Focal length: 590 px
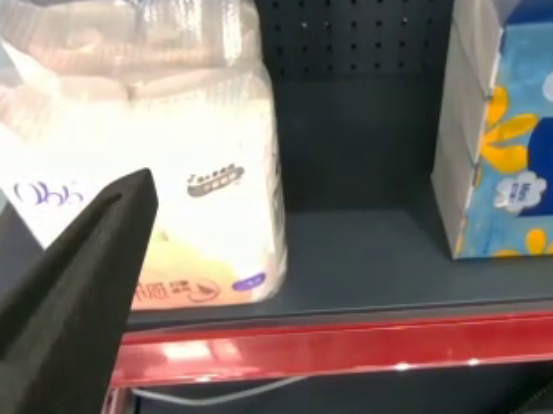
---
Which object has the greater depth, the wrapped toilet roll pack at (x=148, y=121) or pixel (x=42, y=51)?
pixel (x=42, y=51)
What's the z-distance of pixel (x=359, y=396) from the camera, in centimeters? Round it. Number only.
69
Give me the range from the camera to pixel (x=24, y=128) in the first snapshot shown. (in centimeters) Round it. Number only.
32
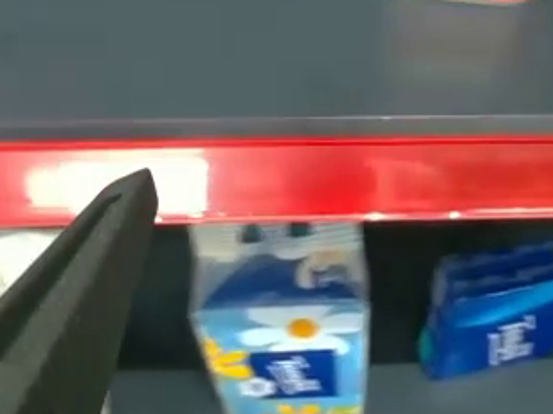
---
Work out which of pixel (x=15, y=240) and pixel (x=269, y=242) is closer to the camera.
pixel (x=269, y=242)
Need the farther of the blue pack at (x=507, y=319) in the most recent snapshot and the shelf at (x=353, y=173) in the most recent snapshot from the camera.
blue pack
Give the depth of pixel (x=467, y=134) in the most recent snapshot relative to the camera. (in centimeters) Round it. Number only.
26
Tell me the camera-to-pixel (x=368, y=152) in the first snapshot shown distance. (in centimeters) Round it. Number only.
48
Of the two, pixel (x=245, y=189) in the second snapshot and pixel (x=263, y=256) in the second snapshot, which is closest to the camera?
pixel (x=245, y=189) in the second snapshot
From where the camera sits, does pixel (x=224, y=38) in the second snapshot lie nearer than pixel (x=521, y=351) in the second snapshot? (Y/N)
Y.
